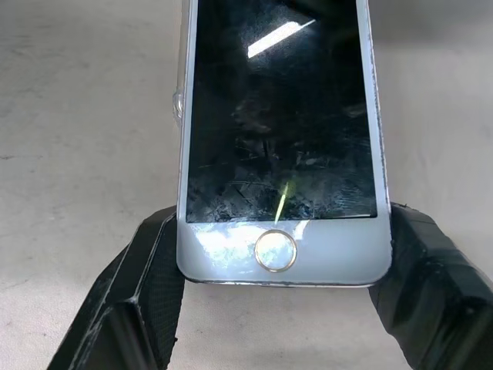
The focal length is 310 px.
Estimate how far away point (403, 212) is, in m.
0.080
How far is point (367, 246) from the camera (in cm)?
7.4
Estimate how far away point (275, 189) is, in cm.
8.0
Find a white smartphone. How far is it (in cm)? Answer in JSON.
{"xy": [283, 198], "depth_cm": 7.9}
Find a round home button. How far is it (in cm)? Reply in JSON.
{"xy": [274, 246], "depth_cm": 7.6}
